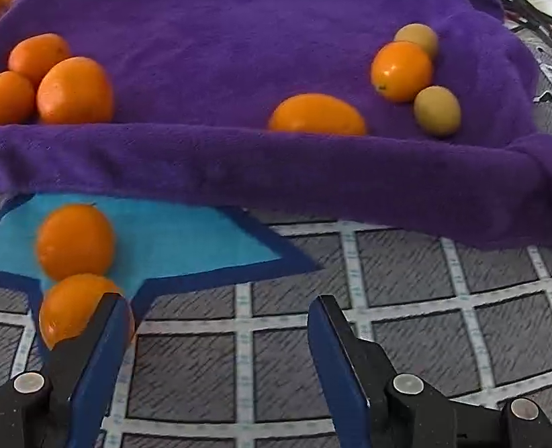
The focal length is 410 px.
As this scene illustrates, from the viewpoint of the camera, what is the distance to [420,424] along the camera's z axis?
0.227 feet

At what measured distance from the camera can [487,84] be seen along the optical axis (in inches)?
7.57

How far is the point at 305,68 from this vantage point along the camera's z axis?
8.83 inches

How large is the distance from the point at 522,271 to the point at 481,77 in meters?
0.11

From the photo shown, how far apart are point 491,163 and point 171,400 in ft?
0.47

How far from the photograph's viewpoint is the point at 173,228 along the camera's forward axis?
168 mm

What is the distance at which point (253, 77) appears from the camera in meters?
0.22

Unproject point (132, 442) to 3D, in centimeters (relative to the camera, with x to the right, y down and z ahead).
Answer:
(-4.4, 7.3, 11.6)

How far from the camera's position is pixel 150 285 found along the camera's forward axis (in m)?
0.15

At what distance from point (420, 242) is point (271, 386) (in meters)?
0.08

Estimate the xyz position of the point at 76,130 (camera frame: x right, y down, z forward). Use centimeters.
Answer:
(-8.0, -3.8, 15.1)

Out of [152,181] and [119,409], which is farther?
[152,181]

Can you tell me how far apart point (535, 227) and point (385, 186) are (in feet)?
0.24

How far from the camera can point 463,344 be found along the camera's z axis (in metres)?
0.14

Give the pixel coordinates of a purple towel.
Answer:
(244, 31)

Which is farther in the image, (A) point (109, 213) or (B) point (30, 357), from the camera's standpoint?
(A) point (109, 213)

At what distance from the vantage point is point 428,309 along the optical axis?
0.482 ft

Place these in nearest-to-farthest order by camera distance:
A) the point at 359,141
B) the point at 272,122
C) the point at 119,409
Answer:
the point at 119,409
the point at 359,141
the point at 272,122
